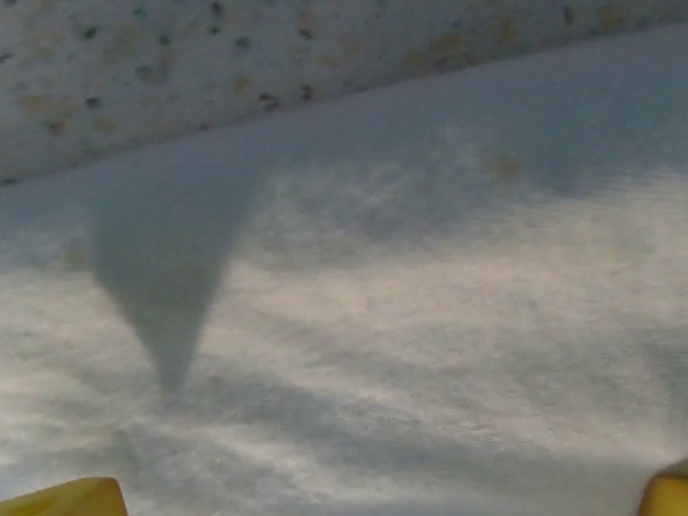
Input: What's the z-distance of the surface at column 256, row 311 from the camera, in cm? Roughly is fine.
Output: 9 cm
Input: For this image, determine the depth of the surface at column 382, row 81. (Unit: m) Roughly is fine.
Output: 0.08 m
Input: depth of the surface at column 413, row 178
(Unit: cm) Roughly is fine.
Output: 8 cm
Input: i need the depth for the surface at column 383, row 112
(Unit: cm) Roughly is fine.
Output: 8 cm
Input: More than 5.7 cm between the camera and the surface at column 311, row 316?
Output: yes
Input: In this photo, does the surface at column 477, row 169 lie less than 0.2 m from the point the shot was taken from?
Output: yes
